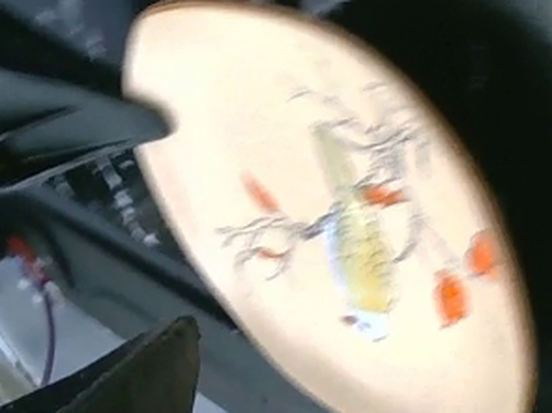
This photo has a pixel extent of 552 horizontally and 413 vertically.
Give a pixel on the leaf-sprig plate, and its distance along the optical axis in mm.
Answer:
(352, 230), 265 mm

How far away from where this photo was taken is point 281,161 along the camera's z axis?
0.279m

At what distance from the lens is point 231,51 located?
0.257 metres

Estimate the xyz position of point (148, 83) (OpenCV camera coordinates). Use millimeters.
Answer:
(-49, -48, 302)

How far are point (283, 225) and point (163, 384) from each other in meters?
0.174

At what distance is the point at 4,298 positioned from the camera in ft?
3.018

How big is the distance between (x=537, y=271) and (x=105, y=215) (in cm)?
33.2

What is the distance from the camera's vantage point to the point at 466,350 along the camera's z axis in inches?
9.37

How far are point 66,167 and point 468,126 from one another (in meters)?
0.182

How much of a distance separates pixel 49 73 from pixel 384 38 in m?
0.144

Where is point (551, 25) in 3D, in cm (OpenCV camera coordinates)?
(7.0, -4.7, 18.1)

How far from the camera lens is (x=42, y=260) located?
65.6cm

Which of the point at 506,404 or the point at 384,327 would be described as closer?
the point at 506,404

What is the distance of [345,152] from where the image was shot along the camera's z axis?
24.5 centimetres

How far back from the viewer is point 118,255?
0.530m

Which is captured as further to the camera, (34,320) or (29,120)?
(34,320)

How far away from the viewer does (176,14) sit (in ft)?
0.844

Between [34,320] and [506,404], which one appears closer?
[506,404]
